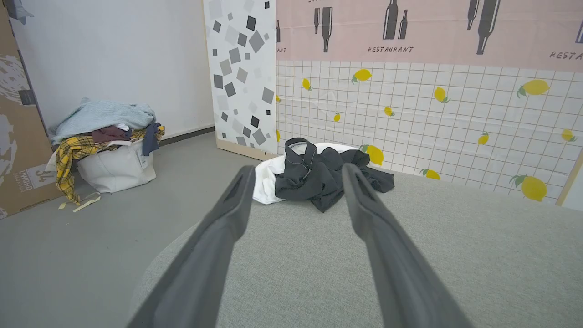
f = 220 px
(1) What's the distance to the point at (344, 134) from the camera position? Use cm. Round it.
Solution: 112 centimeters.
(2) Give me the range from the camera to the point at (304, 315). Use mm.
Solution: 239 millimeters.
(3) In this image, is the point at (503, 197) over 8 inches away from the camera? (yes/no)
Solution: Yes.
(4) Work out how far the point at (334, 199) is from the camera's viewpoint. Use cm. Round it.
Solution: 41 centimeters.
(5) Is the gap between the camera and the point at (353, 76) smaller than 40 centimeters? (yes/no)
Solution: No.
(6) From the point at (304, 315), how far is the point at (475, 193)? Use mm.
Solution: 435 millimeters.
